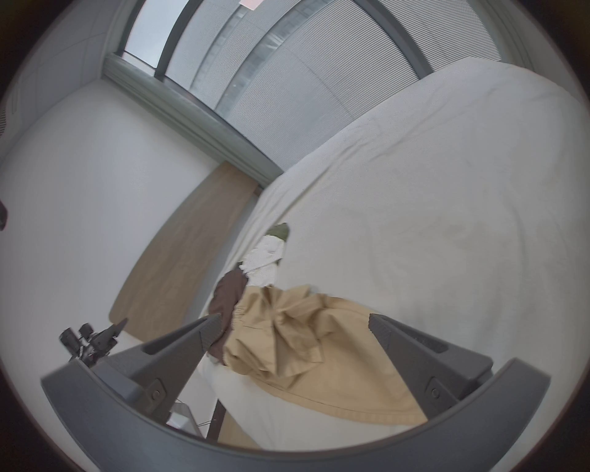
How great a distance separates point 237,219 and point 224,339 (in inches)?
37.03

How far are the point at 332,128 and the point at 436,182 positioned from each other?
3.523 feet

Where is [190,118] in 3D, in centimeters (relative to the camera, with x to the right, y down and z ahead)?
(-85.2, -97.0, 96.9)

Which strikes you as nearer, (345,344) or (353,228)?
(345,344)

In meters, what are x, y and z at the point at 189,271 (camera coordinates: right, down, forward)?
(-0.642, 0.215, 0.859)

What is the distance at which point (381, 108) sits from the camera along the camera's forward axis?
64.1 cm

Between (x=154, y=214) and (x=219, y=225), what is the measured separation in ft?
1.54

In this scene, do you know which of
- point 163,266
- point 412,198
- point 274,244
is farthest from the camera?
point 163,266

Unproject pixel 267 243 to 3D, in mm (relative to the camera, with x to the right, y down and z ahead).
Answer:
(-96, 26, 570)

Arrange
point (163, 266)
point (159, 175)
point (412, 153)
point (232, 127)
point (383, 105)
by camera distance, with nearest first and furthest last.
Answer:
point (412, 153) → point (383, 105) → point (163, 266) → point (159, 175) → point (232, 127)

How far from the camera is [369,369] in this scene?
0.16m

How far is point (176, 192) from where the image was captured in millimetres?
1005

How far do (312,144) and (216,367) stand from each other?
147.1cm

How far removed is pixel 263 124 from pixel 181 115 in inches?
28.41

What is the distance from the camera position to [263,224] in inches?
33.90

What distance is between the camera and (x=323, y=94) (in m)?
0.87

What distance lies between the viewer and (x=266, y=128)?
1.16 meters

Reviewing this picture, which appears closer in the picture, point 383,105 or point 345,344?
point 345,344

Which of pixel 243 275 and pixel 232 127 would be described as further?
pixel 232 127

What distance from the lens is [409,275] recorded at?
0.20 metres

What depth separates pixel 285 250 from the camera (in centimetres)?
52.7

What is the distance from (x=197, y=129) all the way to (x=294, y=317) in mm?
1546

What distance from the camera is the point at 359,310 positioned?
226 millimetres
